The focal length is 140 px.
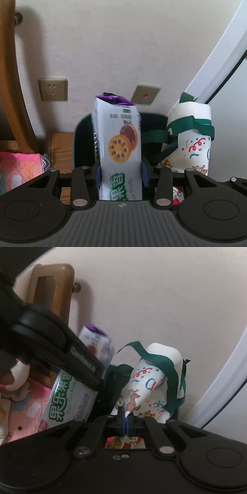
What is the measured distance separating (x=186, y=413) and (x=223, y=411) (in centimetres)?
20.0

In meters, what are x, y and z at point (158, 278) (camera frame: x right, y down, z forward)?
(0.090, -0.245, 0.313)

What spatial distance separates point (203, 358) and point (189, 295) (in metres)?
0.204

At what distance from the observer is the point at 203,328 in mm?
352

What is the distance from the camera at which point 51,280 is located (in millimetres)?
336

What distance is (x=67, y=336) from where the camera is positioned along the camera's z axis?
0.107 metres

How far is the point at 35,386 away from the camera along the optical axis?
0.520 metres

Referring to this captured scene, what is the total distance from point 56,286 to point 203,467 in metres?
0.461

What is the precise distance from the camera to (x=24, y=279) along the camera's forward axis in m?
0.322

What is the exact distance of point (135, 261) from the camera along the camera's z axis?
0.300 metres

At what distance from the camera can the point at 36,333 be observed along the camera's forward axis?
8.7 centimetres

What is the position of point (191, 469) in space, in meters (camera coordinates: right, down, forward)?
(0.026, 0.037, 0.040)

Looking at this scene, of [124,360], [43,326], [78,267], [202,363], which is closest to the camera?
[43,326]

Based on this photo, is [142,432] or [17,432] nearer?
[142,432]

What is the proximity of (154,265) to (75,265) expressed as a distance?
0.242 metres

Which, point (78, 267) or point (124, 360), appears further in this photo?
point (124, 360)

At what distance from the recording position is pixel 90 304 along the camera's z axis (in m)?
0.414

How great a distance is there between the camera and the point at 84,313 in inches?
17.27

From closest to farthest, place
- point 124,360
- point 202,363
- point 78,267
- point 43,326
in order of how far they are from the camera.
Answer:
point 43,326
point 78,267
point 202,363
point 124,360

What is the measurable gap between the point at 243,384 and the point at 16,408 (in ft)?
2.488

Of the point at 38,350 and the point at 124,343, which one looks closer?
the point at 38,350

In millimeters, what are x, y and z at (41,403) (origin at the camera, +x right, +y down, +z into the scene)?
(-321, 126, 479)

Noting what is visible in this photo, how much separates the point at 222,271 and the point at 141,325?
0.297 m
